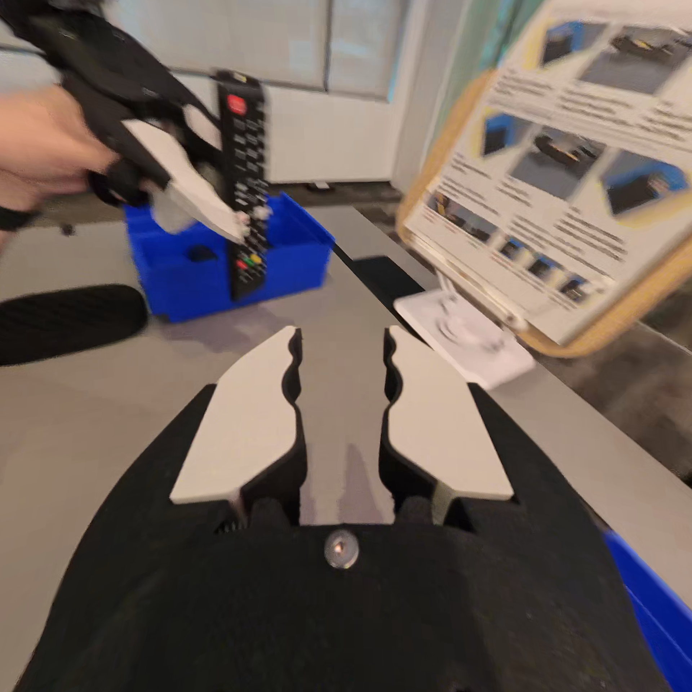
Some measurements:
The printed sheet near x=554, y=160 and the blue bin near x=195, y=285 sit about 47 centimeters from each other.
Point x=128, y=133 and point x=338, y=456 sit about 33 centimeters from each other.
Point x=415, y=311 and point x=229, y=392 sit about 50 centimeters from each other.
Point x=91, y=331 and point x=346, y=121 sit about 325 centimeters from each other.
